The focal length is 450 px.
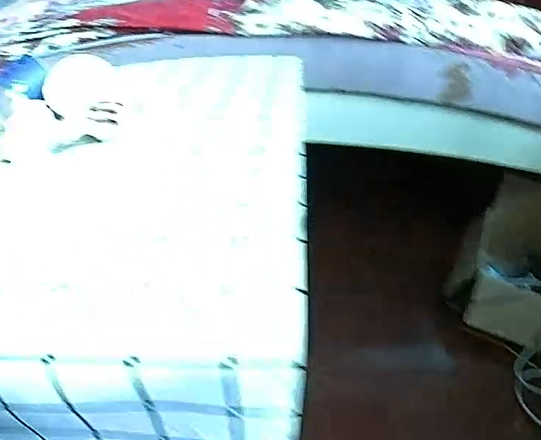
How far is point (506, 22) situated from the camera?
66.5 cm

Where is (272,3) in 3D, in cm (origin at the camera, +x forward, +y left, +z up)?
(67.4, 0.4, 36.1)

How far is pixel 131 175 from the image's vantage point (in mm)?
312

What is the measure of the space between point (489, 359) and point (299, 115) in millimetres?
574

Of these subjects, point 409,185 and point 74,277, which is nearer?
point 74,277

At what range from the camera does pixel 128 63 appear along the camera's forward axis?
27.11 inches

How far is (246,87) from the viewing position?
482mm

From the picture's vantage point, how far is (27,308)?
20.1 centimetres

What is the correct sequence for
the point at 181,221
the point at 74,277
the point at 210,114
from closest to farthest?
the point at 74,277 → the point at 181,221 → the point at 210,114

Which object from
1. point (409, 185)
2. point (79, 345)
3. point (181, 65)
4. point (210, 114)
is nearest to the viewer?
point (79, 345)

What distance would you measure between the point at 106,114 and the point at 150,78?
0.213 m

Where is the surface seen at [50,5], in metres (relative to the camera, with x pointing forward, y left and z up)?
(1.171, 0.681, 0.721)

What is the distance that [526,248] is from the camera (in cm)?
88.3

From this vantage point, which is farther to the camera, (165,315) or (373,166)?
(373,166)

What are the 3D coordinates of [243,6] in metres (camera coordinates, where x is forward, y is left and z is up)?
(0.674, 0.049, 0.356)

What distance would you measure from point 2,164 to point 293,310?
1.082 ft

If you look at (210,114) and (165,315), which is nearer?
(165,315)

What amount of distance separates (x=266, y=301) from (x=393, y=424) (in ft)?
1.691

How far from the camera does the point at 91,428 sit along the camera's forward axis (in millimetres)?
223

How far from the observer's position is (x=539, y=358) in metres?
0.685

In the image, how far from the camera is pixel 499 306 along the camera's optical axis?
27.69 inches

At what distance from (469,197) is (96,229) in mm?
1020

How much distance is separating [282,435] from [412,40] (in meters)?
0.642
